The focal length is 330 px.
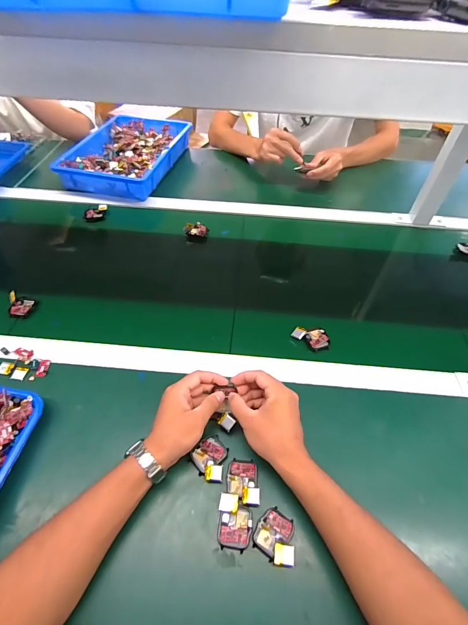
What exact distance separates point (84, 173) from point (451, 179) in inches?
31.81

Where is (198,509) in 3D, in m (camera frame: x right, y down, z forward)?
(-0.043, 0.240, 0.398)

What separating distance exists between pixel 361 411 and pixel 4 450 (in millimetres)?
489

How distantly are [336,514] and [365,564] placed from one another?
0.047 metres

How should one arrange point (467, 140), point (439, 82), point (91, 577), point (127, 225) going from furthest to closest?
point (127, 225) > point (467, 140) > point (91, 577) > point (439, 82)

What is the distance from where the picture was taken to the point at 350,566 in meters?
0.327

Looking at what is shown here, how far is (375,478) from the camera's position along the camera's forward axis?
17.15 inches

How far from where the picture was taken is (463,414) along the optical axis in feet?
1.574

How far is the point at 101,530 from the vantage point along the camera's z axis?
345 mm

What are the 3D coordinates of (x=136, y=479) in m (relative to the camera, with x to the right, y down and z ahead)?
(-0.109, 0.187, 0.366)

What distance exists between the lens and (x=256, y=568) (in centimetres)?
36.8

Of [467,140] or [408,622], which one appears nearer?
[408,622]

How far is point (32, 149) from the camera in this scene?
91.3 centimetres

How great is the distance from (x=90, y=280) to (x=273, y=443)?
4.058ft

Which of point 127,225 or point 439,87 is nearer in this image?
point 439,87

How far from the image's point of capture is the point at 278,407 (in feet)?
1.293

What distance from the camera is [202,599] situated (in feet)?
1.132

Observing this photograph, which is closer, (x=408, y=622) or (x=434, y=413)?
(x=408, y=622)

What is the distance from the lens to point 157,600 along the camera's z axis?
0.343m

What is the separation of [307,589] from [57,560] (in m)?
0.263

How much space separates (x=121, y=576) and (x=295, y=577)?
0.191 meters

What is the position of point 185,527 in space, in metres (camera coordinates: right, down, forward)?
(-0.057, 0.254, 0.387)

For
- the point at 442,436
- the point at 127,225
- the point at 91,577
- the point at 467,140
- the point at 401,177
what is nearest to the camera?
the point at 91,577
